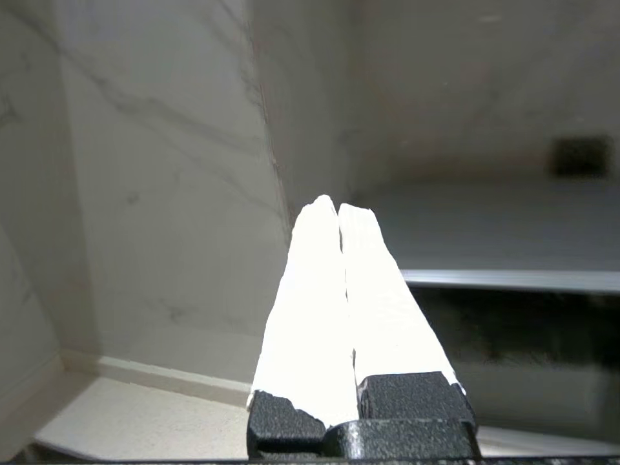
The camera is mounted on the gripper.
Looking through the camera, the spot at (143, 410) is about 0.792 m away.
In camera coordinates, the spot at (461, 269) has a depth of 0.473 m.
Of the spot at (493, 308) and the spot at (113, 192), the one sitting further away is the spot at (113, 192).
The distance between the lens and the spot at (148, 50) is 0.556 m.
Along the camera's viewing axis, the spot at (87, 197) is 0.722 m out.
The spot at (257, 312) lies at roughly 0.686 m from the camera.
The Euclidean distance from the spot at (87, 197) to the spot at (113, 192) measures 0.067 m.
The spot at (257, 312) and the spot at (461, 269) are 0.343 m apart.
